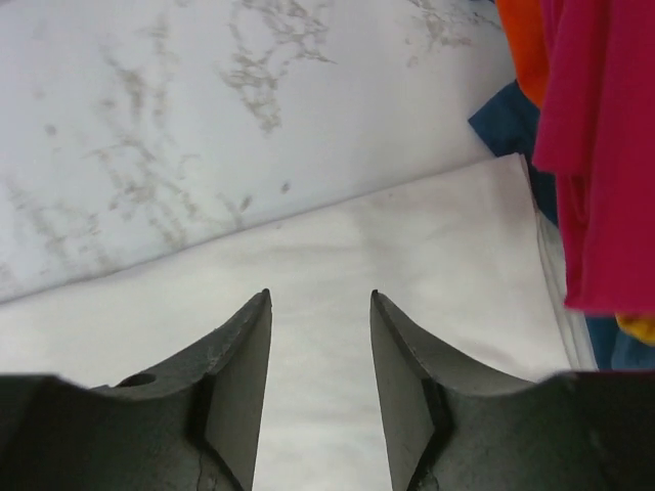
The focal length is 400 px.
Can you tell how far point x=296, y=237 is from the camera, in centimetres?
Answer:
23.4 centimetres
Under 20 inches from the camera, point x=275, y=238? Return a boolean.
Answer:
True
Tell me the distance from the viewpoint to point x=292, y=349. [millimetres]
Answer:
241 millimetres
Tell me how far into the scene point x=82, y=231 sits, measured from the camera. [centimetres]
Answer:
26.6 centimetres
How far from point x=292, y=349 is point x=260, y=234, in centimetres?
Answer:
7.1 centimetres
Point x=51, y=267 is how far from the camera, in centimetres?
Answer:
27.4 centimetres
